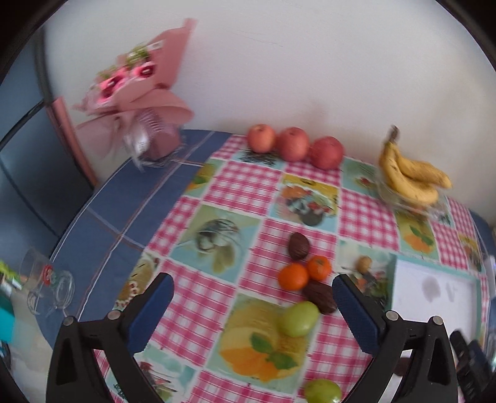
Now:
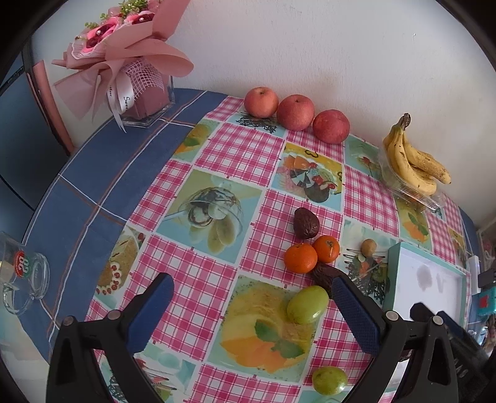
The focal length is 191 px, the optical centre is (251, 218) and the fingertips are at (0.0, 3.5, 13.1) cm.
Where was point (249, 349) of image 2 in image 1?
[245, 359]
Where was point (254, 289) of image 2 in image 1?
[251, 305]
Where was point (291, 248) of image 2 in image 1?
[284, 268]
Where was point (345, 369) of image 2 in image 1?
[340, 383]
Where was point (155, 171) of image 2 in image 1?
[169, 206]
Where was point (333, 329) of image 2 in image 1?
[327, 343]
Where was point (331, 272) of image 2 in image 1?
[323, 289]
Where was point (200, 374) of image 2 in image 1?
[199, 379]
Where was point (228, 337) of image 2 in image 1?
[226, 346]
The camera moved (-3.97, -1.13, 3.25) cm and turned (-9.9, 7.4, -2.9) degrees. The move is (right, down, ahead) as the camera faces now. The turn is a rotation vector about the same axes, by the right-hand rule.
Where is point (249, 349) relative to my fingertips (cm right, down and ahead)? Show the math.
Match in image 1: (245, 359)
Lens distortion: too large to triangulate
Estimated depth ≈ 17.8 cm
Right of the camera ≈ -0.2 cm
Down from the camera ≈ 14.8 cm
From the fingertips = (right, down, depth) − fingertips = (-0.2, 14.8, 17.8) − (0.0, 3.5, 13.1) = (-0.2, 11.3, 4.7) cm
Is that point where the fingertips would close? no
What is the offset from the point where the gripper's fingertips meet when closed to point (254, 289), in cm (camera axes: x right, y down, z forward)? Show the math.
Match in image 1: (251, 305)
Lens distortion: small
Corrected for the turn = (251, 305) rotated by (9.9, -7.4, 2.9) degrees = (223, 268)
Parallax in x = 223 − 254 = -31 px
Pixels from centre = 223 − 251 = -28 px
Depth = (focal length × move right − pixels from centre × move ahead) ÷ parallax = (191 × (-3.97) − (-28) × 3.25) ÷ (-31) = (-758.27 − (-91)) ÷ (-31) = -667.27 ÷ (-31) = 21.5 cm
Right of the camera ≈ 0.4 cm
Down from the camera ≈ 8.5 cm
From the fingertips = (right, down, depth) − fingertips = (0.4, 8.5, 21.5) − (0.0, 3.5, 13.1) = (0.4, 5.0, 8.4) cm
Is that point where the fingertips would close? no
